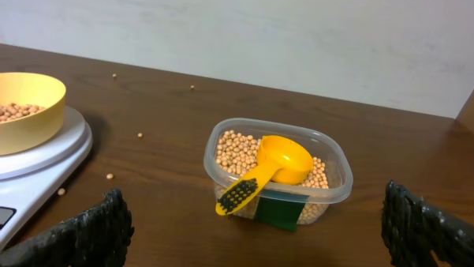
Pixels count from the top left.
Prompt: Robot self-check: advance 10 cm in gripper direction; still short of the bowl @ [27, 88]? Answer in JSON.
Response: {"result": true}

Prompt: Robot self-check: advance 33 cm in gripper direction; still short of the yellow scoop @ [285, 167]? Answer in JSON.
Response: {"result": false}

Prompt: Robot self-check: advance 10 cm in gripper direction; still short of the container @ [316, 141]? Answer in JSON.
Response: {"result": true}

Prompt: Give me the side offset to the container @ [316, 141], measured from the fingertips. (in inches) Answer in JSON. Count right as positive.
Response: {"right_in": 3}

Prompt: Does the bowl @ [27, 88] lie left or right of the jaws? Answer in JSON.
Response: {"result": "left"}

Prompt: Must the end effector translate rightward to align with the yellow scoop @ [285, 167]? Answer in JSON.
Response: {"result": true}

